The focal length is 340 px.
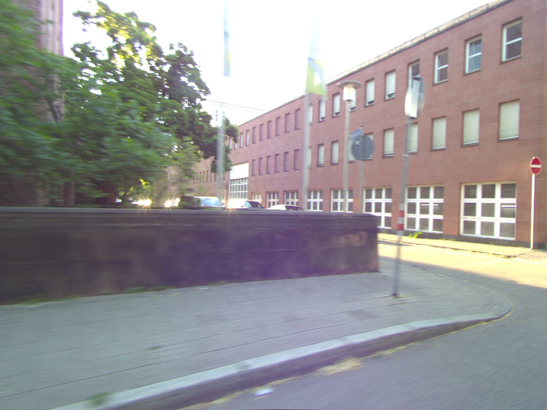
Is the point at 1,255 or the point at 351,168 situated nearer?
the point at 1,255

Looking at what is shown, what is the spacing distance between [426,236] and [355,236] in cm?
1012

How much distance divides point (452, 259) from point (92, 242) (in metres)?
8.98

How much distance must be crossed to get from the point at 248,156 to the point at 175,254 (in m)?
28.4

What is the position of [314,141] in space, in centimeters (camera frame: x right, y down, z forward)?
(291, -434, 2381)

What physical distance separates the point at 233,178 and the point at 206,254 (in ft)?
104

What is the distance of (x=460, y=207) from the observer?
14.7m

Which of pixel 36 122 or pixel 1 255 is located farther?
pixel 36 122

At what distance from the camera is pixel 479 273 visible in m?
7.59

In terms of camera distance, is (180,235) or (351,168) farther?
(351,168)

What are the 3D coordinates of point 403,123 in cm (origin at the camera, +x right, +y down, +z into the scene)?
(194, -117, 497)

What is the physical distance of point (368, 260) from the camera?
23.2 feet

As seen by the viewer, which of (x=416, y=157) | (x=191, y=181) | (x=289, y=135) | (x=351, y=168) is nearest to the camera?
(x=191, y=181)

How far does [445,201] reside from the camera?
15059mm

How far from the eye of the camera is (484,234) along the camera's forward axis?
1353 cm

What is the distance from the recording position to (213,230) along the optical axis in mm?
5500

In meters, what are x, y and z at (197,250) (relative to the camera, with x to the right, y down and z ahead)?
(-1.19, 0.69, 5.32)

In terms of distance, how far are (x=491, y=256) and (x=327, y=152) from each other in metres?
13.7

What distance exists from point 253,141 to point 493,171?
22.2 metres

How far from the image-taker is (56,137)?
25.9ft

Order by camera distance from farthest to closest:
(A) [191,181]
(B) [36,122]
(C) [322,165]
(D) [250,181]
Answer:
(D) [250,181], (C) [322,165], (A) [191,181], (B) [36,122]

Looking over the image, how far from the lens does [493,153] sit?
13293mm

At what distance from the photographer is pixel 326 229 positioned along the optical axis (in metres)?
6.56
